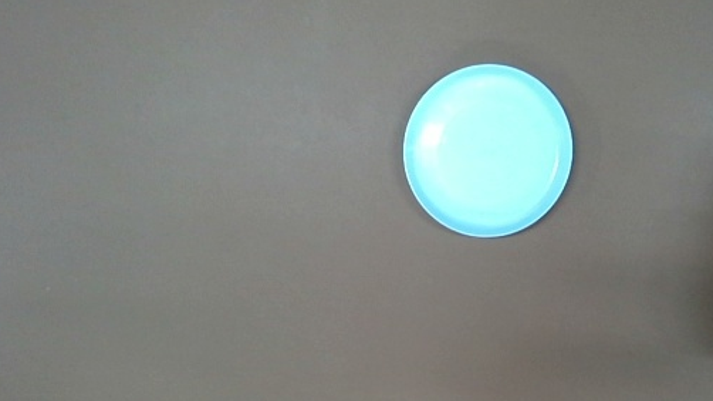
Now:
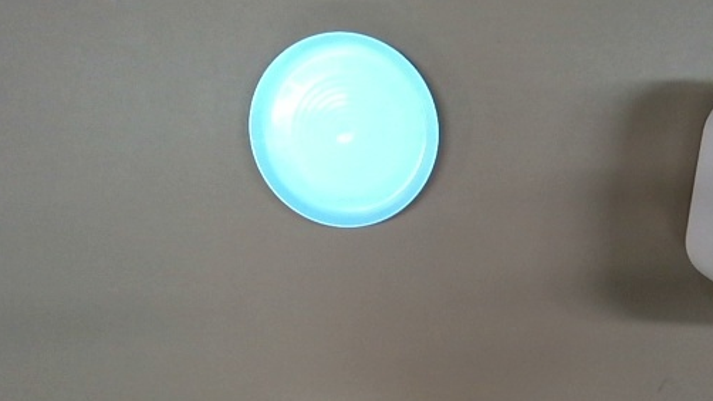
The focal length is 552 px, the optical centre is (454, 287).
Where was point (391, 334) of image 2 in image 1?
[497, 341]
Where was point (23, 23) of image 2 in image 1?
[231, 34]
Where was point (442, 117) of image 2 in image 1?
[575, 148]
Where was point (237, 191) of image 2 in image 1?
[381, 193]
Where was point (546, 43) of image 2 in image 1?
[677, 93]
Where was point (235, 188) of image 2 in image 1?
[379, 190]
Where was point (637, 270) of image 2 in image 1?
out of view
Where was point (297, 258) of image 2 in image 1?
[423, 259]
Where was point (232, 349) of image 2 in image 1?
[350, 335]
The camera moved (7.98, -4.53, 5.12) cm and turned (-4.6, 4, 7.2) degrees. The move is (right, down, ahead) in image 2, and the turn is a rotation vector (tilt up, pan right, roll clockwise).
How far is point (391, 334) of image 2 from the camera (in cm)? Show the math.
In image 1: (497, 341)
Lens distortion: small
With the camera's turn undone = (497, 341) rotated by (4.6, -4, -7.2) degrees = (462, 293)
Parallax in x = 462 − 391 = 71 px
Pixels from centre = 462 − 454 = 8 px
Depth = (focal length × move right − pixels from centre × move ahead) ÷ parallax = (552 × 7.98 − 8 × 5.12) ÷ 71 = (4404.96 − 40.96) ÷ 71 = 4364 ÷ 71 = 61.5 cm
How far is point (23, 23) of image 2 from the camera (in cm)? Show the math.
In image 1: (231, 34)
Lens distortion: small
With the camera's turn undone = (231, 34) rotated by (4.6, -4, -7.2) degrees = (139, 4)
Parallax in x = 139 − 23 = 116 px
Pixels from centre = 139 − 454 = -315 px
Depth = (focal length × move right − pixels from centre × move ahead) ÷ parallax = (552 × 7.98 − (-315) × 5.12) ÷ 116 = (4404.96 − (-1612.8)) ÷ 116 = 6017.76 ÷ 116 = 51.9 cm
